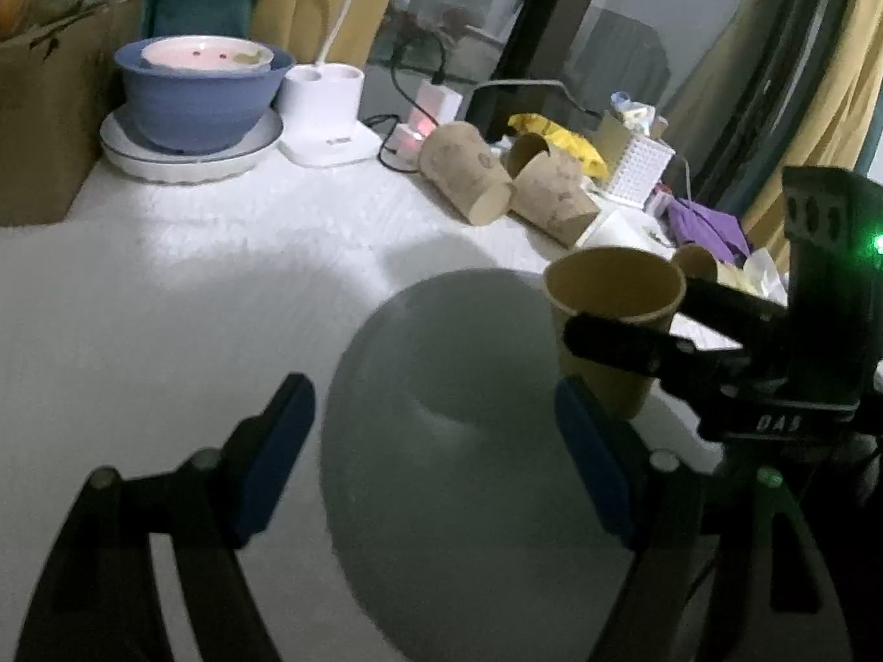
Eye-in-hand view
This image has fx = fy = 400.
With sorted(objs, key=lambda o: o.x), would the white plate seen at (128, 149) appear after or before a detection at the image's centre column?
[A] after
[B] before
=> [B] before
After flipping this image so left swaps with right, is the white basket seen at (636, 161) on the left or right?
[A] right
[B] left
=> [B] left
